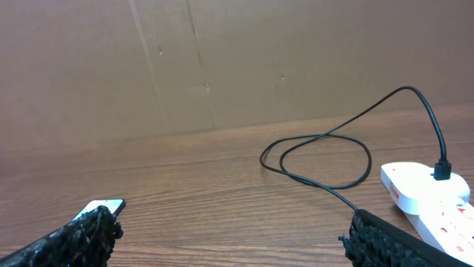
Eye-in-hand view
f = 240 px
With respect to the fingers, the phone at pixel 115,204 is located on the left.
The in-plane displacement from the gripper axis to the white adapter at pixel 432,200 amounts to 21.0 centimetres to the right and 10.1 centimetres down.
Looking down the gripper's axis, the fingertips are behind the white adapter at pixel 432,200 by 13.1 centimetres.
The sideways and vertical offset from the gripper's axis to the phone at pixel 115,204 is 21.0 centimetres to the left and 21.5 centimetres down.
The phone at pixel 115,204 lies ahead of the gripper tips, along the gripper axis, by 25.3 centimetres.
